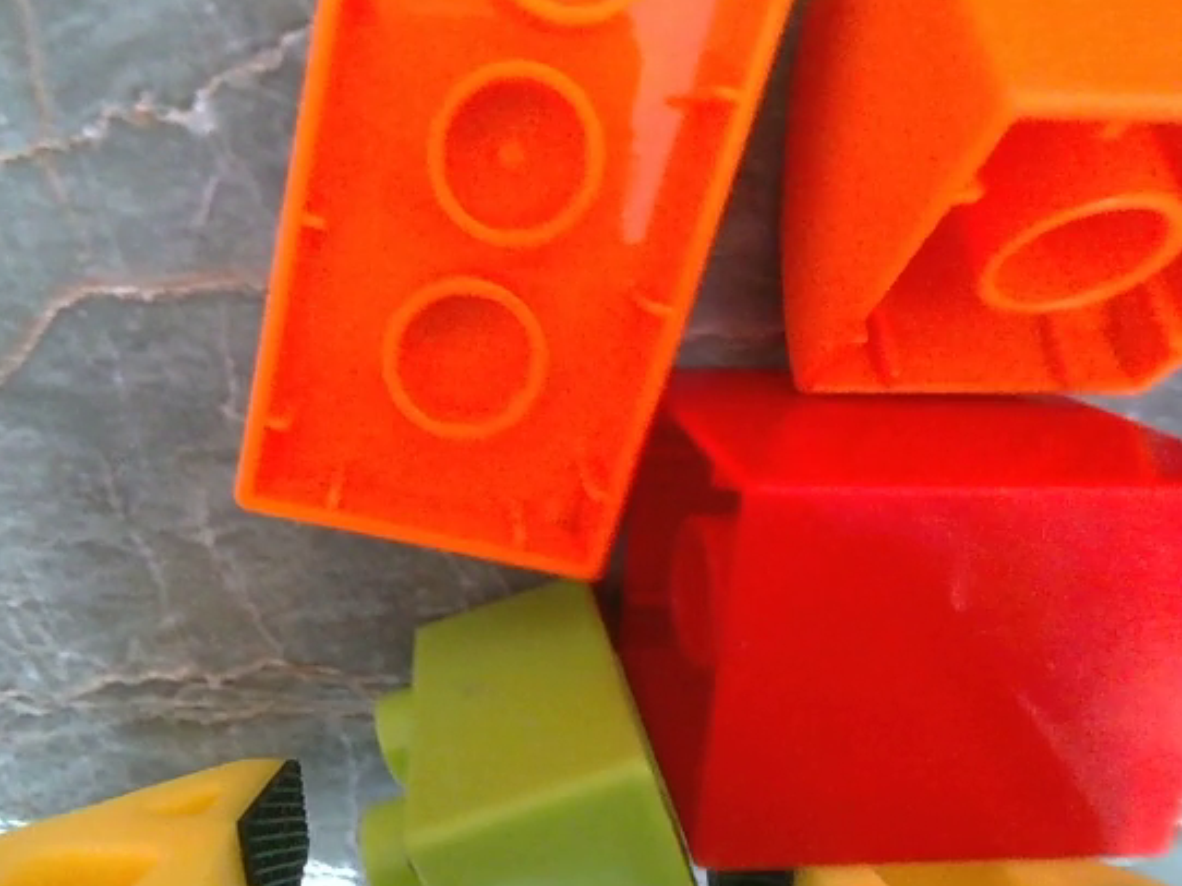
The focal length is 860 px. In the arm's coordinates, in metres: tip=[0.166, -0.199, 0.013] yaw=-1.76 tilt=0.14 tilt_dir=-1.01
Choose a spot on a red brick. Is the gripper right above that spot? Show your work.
Red brick: at (921, 638)
Going straight down, the gripper lands at: (506, 802)
Offset right in the image ~ 0.027 m
Offset up in the image ~ 0.034 m
Image right, in the arm's axes = (cos(yaw), sin(yaw)) = (cos(-1.76), sin(-1.76)) = (-0.188, -0.982)
Image up, in the arm's axes = (-sin(yaw), cos(yaw)) = (0.982, -0.188)
Move = offset right * image right + offset up * image up = 0.027 * (-0.188, -0.982) + 0.034 * (0.982, -0.188) = (0.028, -0.033) m
New position = tip + move = (0.166, -0.199) + (0.028, -0.033) = (0.194, -0.232) m
Distance to move = sqrt(0.028**2 + (-0.033)**2) = 0.043 m
Lined up (within 0.02 m)? 0.043 >= 0.02, so no
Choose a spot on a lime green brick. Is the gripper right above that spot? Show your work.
Lime green brick: at (539, 797)
Going straight down, the gripper lands at: (506, 802)
Offset right in the image ~ 0.001 m
Offset up in the image ~ 0.022 m
Image right, in the arm's axes = (cos(yaw), sin(yaw)) = (cos(-1.76), sin(-1.76)) = (-0.188, -0.982)
Image up, in the arm's axes = (-sin(yaw), cos(yaw)) = (0.982, -0.188)
Move = offset right * image right + offset up * image up = 0.001 * (-0.188, -0.982) + 0.022 * (0.982, -0.188) = (0.021, -0.005) m
New position = tip + move = (0.166, -0.199) + (0.021, -0.005) = (0.187, -0.204) m
Distance to move = sqrt(0.021**2 + (-0.005)**2) = 0.022 m
Lined up (within 0.02 m)? 0.022 >= 0.02, so no
